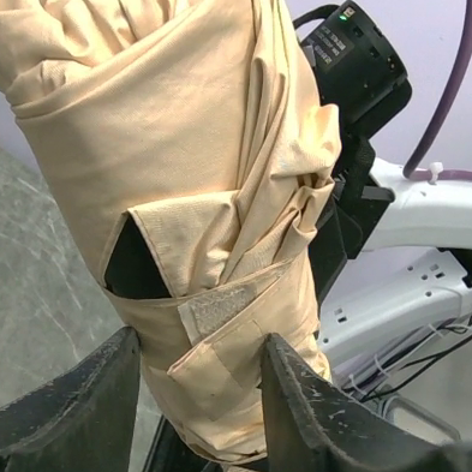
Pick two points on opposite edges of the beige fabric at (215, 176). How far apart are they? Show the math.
Real span ≈ 6.5 cm
Endpoints: (79, 248), (336, 114)
Span in the image = √((336 - 79)² + (248 - 114)²) = 290 px
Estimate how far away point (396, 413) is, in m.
0.812
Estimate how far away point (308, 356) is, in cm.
16.1
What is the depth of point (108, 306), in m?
0.646
